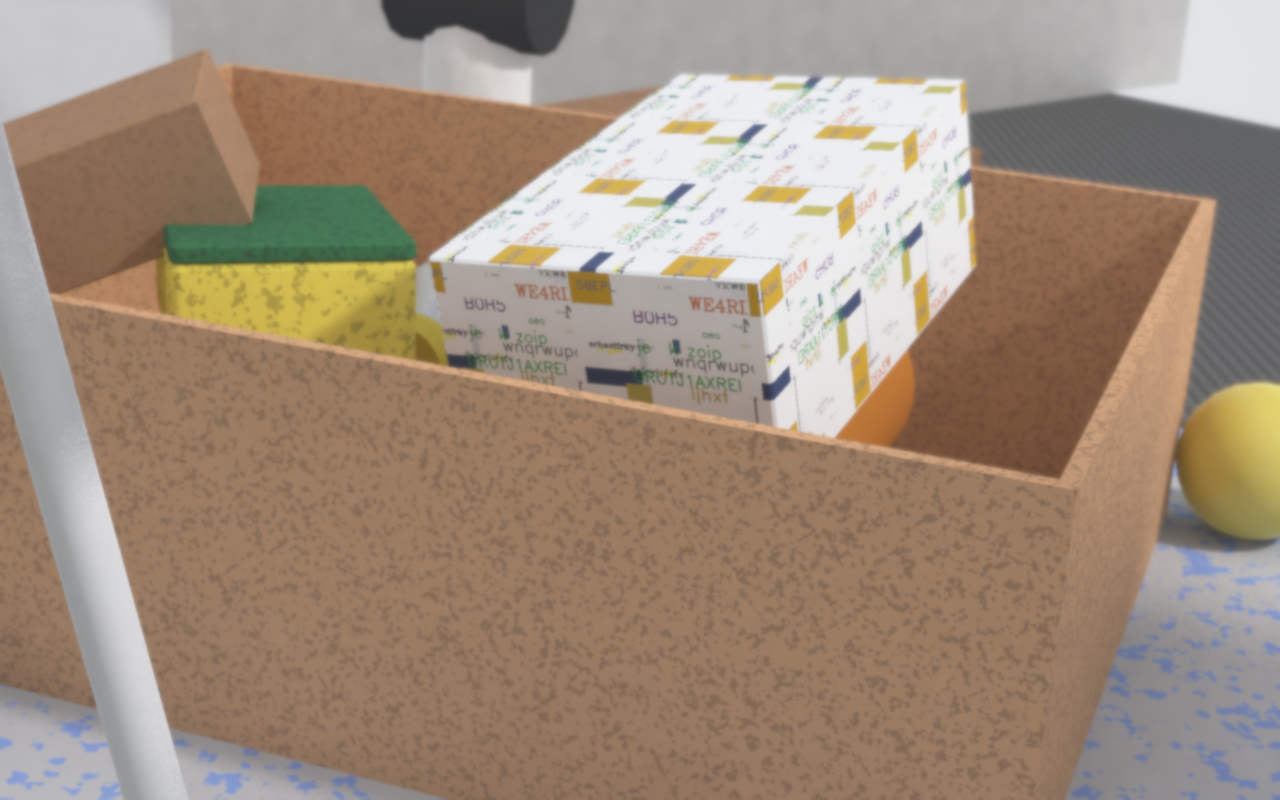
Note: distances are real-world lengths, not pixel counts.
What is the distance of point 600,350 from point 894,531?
0.10m

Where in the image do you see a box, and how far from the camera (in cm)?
(726,249), 53.2 cm

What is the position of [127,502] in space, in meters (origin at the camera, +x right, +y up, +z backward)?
(-0.139, -0.028, -0.557)

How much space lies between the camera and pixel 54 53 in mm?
1250

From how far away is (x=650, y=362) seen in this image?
0.54 m

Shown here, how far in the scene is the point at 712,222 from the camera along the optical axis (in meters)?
0.55

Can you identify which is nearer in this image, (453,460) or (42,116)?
(453,460)

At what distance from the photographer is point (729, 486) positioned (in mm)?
491

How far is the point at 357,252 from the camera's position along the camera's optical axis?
24.20 inches

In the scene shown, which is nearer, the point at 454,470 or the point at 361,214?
the point at 454,470

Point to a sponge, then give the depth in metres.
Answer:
(299, 270), 0.612 metres

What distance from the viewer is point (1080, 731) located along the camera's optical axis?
0.58 metres

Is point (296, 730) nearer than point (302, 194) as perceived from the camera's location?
Yes

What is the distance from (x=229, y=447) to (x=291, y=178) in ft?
1.09

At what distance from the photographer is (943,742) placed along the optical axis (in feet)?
1.61

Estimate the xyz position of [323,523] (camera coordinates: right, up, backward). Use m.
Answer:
(-0.082, -0.032, -0.536)

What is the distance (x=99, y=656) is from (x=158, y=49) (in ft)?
3.21

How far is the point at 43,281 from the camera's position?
37.0 cm

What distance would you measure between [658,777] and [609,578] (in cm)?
5.5
